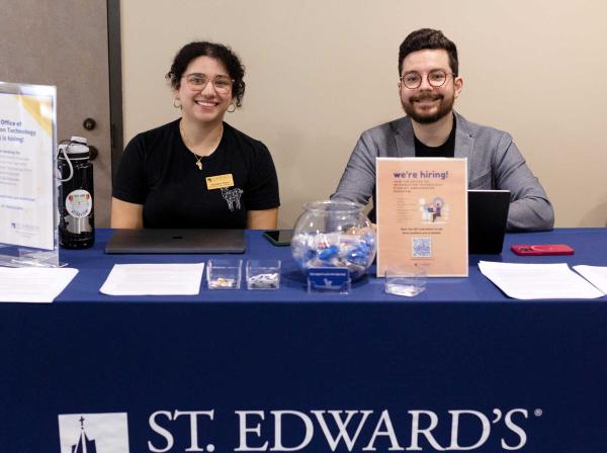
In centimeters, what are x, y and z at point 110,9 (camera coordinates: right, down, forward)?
(-76, -86, 290)

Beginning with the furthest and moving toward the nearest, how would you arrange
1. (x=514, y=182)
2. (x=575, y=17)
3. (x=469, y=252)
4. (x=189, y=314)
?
(x=575, y=17), (x=514, y=182), (x=469, y=252), (x=189, y=314)

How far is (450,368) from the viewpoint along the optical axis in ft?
4.90

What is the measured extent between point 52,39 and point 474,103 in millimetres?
1730

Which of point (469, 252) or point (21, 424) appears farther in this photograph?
point (469, 252)

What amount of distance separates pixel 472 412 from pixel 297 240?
20.1 inches

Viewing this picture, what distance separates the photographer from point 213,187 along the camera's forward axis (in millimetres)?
2326

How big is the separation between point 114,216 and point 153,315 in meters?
0.96

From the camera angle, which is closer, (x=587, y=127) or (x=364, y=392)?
(x=364, y=392)

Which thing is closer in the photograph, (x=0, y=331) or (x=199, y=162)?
(x=0, y=331)

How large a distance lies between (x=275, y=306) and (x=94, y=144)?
6.06ft

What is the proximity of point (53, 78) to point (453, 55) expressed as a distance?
162 cm

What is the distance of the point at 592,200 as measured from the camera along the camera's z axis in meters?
3.14

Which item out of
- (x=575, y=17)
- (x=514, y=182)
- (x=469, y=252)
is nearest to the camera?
(x=469, y=252)

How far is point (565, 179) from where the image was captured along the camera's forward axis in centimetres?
312

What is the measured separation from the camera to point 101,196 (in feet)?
10.2

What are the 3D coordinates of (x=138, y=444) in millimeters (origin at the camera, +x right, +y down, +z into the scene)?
(-338, 445, 1497)

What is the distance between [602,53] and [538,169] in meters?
0.53

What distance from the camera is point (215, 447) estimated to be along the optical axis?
59.4 inches

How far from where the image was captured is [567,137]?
3.06m

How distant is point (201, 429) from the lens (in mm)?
1503

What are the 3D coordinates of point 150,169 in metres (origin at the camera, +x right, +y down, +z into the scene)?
(-0.49, -0.18, 2.33)

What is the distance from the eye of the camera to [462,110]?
3010 millimetres
